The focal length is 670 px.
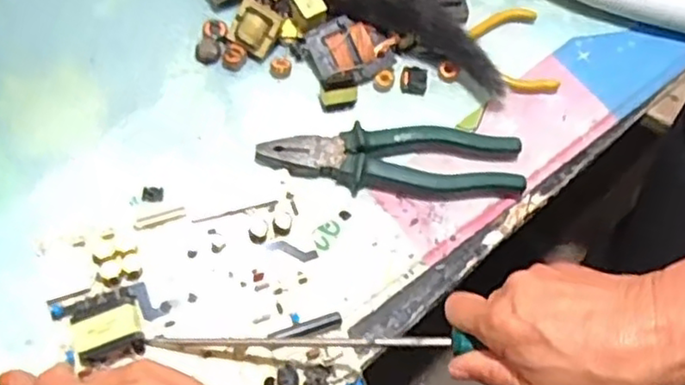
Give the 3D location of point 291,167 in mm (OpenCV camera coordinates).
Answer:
(-37, -18, 495)

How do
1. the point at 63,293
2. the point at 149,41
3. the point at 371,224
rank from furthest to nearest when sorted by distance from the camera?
1. the point at 149,41
2. the point at 371,224
3. the point at 63,293

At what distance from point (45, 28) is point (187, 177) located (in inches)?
7.10

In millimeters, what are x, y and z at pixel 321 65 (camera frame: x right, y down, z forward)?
(-17, -102, 537)

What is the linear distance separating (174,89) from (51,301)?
19.0 centimetres

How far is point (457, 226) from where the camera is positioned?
50.7 cm

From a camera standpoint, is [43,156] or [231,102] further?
[231,102]

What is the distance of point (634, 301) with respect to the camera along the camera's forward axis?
0.35 metres

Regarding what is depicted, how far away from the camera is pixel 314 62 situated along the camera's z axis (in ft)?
1.77

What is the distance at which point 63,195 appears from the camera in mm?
470

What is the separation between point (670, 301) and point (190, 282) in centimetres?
29.1

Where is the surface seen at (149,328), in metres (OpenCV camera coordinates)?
(-0.127, 0.090, 0.442)

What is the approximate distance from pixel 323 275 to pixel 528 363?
0.17 meters

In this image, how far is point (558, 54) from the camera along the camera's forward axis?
1.875ft

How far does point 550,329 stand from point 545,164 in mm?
210

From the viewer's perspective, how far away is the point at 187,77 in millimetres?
538

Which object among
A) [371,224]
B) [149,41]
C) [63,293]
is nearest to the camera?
[63,293]

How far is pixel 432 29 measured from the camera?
525mm

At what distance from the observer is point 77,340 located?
1.382ft

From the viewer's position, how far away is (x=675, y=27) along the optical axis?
1.890 feet

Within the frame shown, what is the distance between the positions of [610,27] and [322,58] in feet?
0.84

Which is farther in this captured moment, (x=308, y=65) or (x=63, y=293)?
(x=308, y=65)

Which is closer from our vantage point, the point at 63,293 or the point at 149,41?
the point at 63,293
